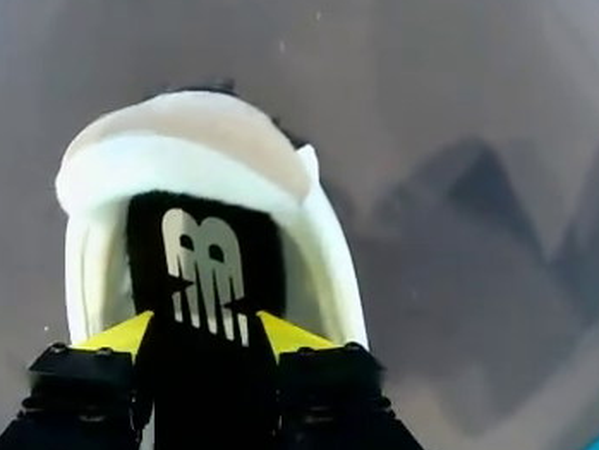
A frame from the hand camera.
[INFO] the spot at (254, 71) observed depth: 17.2 cm
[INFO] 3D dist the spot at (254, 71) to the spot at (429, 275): 14.0 cm
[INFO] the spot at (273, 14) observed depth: 17.2 cm
